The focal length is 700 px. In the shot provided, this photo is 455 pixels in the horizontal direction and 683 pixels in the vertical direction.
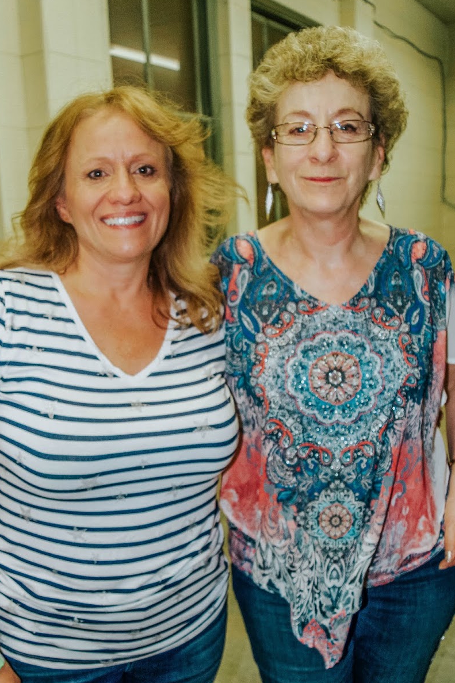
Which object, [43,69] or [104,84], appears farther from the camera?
[43,69]

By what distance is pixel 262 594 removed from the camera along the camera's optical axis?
121 cm

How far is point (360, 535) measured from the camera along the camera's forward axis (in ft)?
3.74

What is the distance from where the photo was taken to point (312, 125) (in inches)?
46.9

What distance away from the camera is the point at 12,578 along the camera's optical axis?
1.03 m

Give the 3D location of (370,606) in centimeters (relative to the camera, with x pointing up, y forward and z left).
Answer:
(-47, 121, -25)

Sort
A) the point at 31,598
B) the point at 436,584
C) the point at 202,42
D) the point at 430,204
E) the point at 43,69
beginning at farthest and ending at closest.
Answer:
the point at 430,204 > the point at 202,42 > the point at 43,69 > the point at 436,584 > the point at 31,598

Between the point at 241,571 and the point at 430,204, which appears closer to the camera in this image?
the point at 241,571

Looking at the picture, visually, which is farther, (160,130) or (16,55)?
(16,55)

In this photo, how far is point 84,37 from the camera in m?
3.19

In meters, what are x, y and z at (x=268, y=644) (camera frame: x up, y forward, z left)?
(-0.54, 1.21, -0.07)

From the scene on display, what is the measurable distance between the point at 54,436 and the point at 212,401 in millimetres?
262

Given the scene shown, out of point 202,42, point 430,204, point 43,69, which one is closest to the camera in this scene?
point 43,69

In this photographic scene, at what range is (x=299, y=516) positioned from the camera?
115 cm

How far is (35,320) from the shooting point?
103 centimetres

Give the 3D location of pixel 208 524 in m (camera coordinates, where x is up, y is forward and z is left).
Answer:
(-0.30, 1.14, 0.03)

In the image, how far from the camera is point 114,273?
3.80 ft

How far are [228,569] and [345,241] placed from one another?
0.63 metres

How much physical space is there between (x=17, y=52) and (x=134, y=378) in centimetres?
247

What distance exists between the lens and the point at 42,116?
9.96ft

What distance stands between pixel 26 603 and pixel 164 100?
897mm

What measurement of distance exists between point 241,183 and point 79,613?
12.0ft

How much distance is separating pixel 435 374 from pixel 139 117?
0.66 meters
